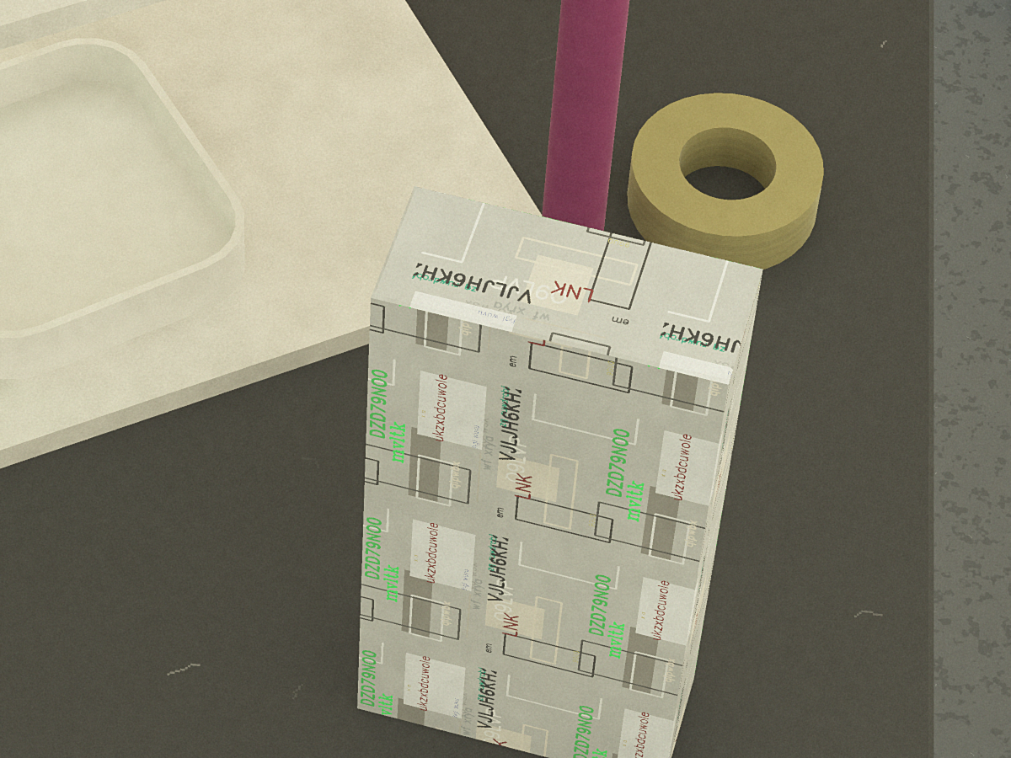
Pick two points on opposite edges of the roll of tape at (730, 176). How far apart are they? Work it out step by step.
Actual size ≈ 6.3 cm
Opposite edges: (631, 153), (819, 197)
Apparent size = sqrt((819 - 631)^2 + (197 - 153)^2) = 193 px
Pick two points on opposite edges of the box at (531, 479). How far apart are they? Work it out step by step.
Actual size ≈ 9.8 cm
Opposite edges: (366, 452), (721, 512)
Apparent size = sqrt((721 - 366)^2 + (512 - 452)^2) = 360 px
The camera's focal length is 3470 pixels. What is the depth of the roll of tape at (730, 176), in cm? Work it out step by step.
Depth = focal length * actual size / apparent size = 3470 * 6.3 / 193 = 113.3 cm
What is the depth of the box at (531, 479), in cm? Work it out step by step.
Depth = focal length * actual size / apparent size = 3470 * 9.8 / 360 = 94.5 cm
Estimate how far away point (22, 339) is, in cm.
106.4
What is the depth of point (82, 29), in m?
1.174
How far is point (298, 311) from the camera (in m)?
1.102
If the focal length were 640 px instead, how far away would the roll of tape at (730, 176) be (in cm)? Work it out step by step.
Depth = focal length * actual size / apparent size = 640 * 6.3 / 193 = 20.9 cm
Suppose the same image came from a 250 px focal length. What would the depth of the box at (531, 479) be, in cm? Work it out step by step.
Depth = focal length * actual size / apparent size = 250 * 9.8 / 360 = 6.8 cm
